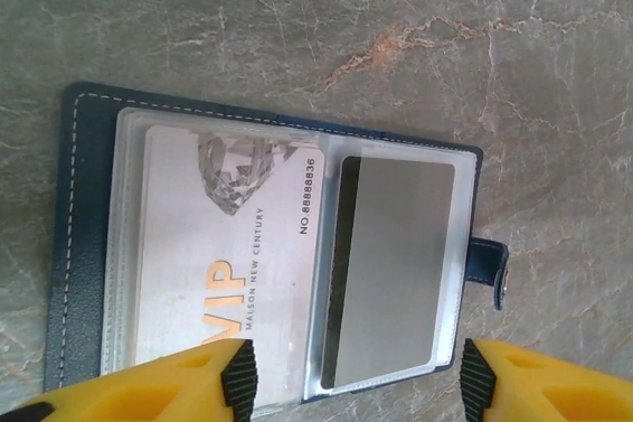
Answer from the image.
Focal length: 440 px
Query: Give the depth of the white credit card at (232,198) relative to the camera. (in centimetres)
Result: I'd estimate 13 centimetres.
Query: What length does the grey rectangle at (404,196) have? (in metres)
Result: Roughly 0.09 metres.
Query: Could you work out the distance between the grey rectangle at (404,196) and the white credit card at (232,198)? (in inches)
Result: 3 inches or so.
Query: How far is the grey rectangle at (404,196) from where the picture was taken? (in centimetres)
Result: About 17 centimetres.
